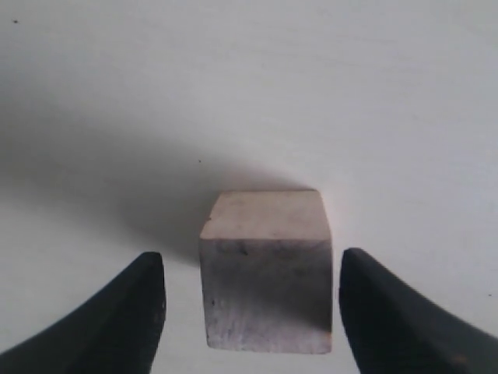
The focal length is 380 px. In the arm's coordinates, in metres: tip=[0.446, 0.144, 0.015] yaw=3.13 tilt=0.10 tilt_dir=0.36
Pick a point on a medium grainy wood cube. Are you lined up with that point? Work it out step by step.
Medium grainy wood cube: at (267, 245)
Spot straight below the gripper: (252, 279)
Error right in the picture ≈ 0.004 m
Error up in the picture ≈ 0.015 m
Picture right, in the arm's axes = (cos(yaw), sin(yaw)) = (cos(3.13), sin(3.13)) = (-1.000, 0.012)
Picture up, in the arm's axes = (-sin(yaw), cos(yaw)) = (-0.012, -1.000)
Move = error right · picture right + error up · picture up = 0.004 · (-1.000, 0.012) + 0.015 · (-0.012, -1.000) = (-0.004, -0.015) m
Target = tip + move = (0.446, 0.144) + (-0.004, -0.015) = (0.442, 0.129) m
Length of the move = √((-0.004)² + (-0.015)²) = 0.016 m
Lined up (within 0.02 m)? 0.016 < 0.02, so yes
